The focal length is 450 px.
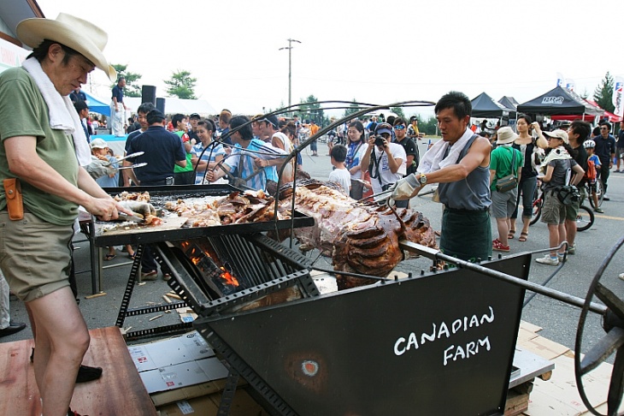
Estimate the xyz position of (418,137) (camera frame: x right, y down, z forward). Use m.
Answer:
(3.12, -2.07, 13.15)

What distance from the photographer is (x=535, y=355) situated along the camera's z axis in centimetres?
297

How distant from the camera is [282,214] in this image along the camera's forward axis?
113 inches

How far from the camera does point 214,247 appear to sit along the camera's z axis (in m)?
2.71

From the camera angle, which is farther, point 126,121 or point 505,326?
point 126,121

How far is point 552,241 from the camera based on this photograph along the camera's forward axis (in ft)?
20.2

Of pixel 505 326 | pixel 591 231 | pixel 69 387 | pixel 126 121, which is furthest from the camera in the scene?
pixel 126 121

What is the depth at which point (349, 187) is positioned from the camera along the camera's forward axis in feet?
20.1

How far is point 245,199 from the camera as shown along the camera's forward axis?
3.03 meters

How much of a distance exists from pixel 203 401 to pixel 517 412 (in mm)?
1894

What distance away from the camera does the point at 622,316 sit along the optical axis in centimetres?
113

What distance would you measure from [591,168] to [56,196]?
9209 millimetres

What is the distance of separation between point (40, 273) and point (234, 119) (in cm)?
380

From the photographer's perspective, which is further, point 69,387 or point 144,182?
point 144,182

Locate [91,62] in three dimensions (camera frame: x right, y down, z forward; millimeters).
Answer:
(-1066, -703, 2164)

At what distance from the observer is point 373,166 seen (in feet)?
22.7

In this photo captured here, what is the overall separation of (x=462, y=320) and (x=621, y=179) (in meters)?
17.0

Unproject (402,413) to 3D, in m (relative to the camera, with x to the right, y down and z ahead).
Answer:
(0.44, 0.99, 2.17)

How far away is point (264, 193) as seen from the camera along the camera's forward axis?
324cm

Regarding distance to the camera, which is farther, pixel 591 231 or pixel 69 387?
pixel 591 231

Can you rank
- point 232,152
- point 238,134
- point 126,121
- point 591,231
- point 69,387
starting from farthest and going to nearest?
point 126,121 → point 591,231 → point 238,134 → point 232,152 → point 69,387

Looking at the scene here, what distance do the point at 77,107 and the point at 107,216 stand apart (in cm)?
595

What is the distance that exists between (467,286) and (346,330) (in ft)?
2.33
